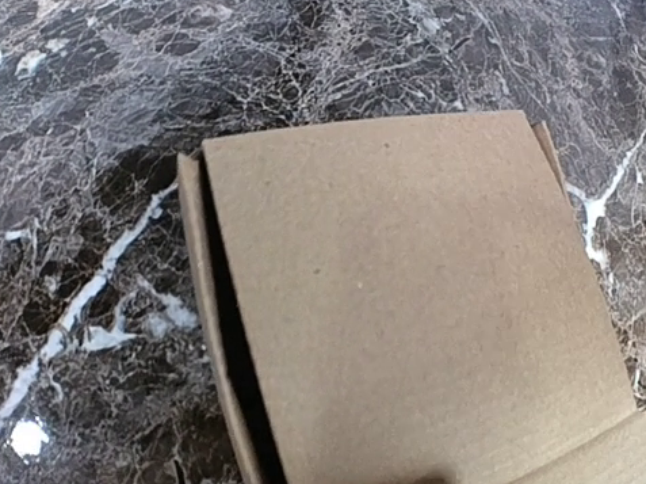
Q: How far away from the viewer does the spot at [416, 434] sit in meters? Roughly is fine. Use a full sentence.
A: The distance between the camera and the spot at [416, 434] comes out to 0.09 metres.
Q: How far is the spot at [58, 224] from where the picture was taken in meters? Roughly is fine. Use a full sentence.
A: The spot at [58, 224] has a depth from the camera of 0.16 metres.
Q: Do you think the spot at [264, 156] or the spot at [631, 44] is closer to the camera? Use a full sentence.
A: Of the spot at [264, 156] and the spot at [631, 44], the shallower in depth is the spot at [264, 156].
